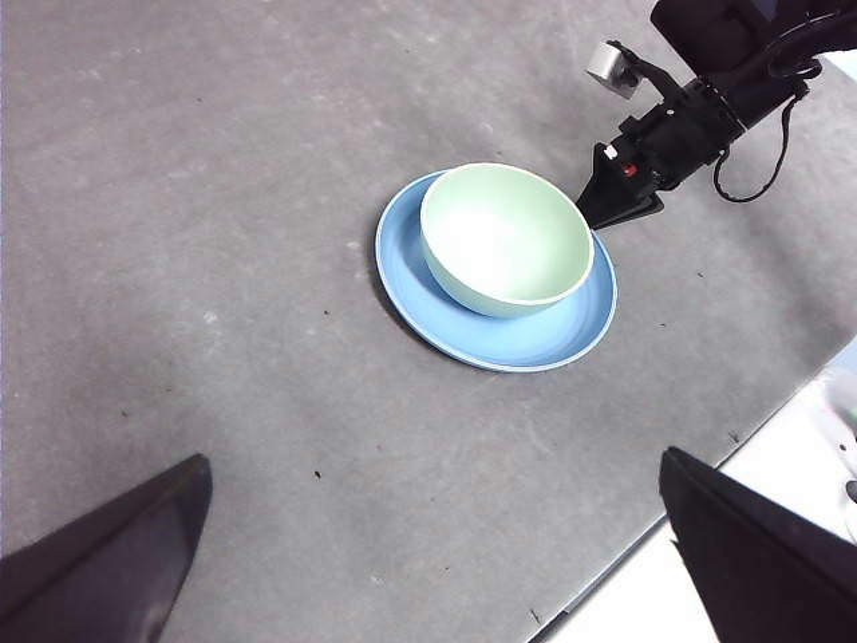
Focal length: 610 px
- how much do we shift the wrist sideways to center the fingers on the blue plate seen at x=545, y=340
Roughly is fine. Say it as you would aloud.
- Eighty-two millimetres right.
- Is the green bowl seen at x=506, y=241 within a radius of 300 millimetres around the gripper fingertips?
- No.
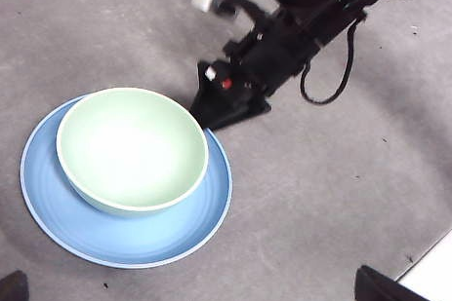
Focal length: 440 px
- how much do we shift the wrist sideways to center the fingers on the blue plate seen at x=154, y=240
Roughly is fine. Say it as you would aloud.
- Thirty-eight millimetres left.
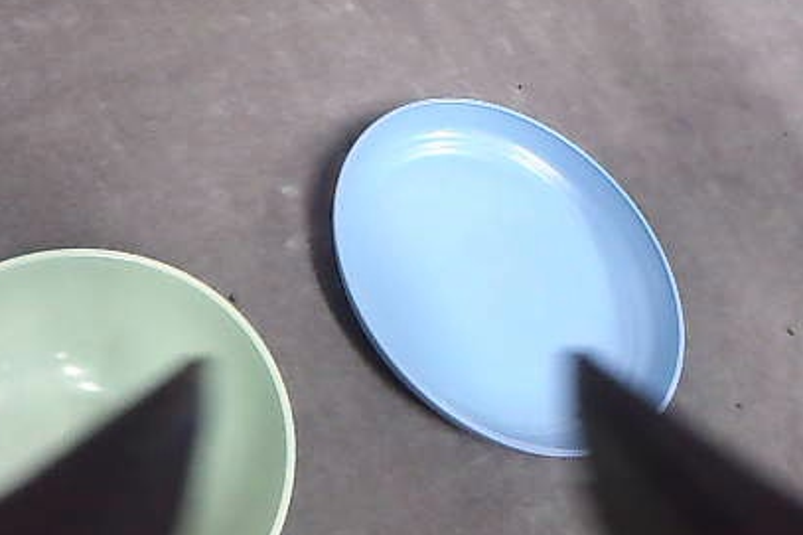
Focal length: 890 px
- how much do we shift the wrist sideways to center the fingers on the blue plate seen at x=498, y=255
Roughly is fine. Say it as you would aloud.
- Fifty-five millimetres right.
